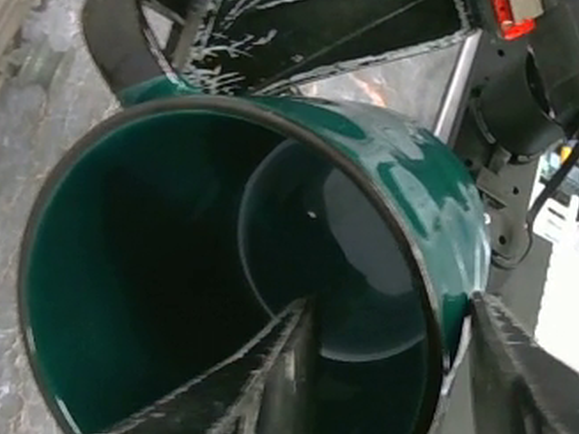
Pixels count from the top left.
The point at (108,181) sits 15.1cm from the camera.
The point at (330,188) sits 17.7cm from the camera.
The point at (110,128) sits 13.5cm from the camera.
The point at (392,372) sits 16.7cm from the camera.
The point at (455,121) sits 46.7cm from the camera.
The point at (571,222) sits 48.5cm from the camera.
